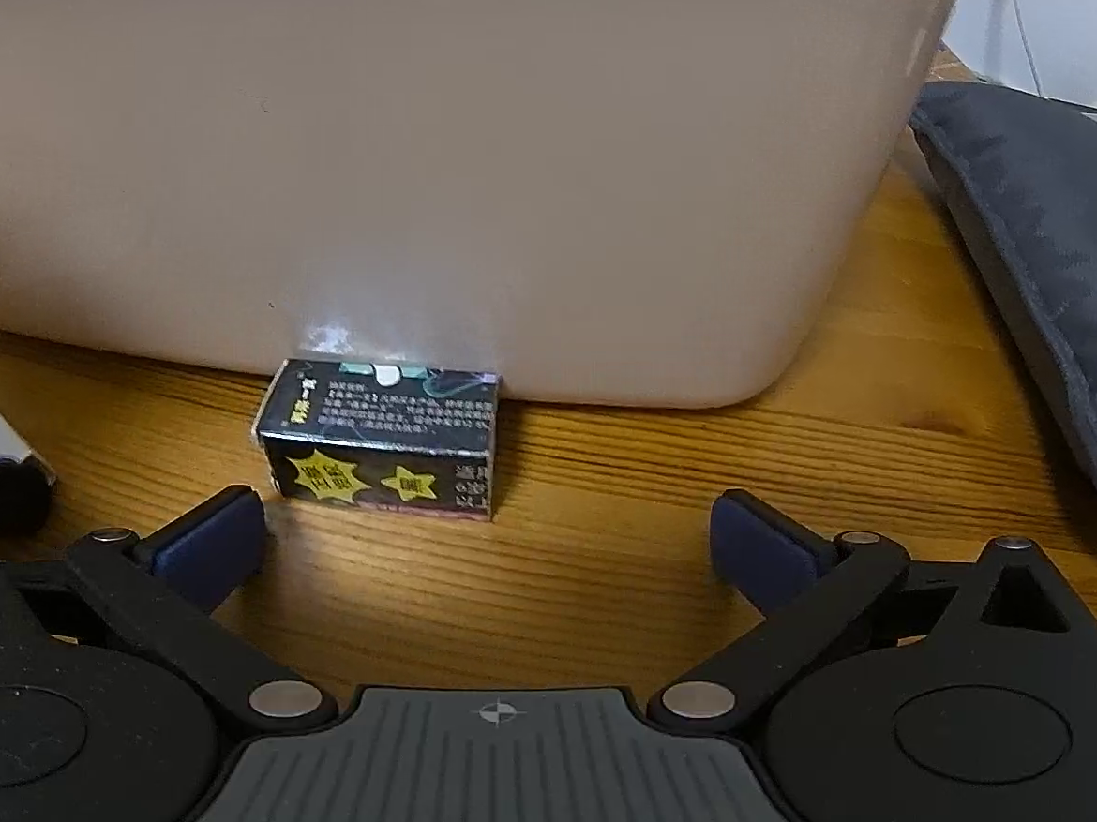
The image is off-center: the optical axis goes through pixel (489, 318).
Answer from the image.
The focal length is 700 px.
[request] From the gripper camera's point of view, where exactly is the dark grey pouch? Please answer with x, y, z in centimeters using the axes x right, y down, z forward.
[reply] 19.7, -4.7, 18.4
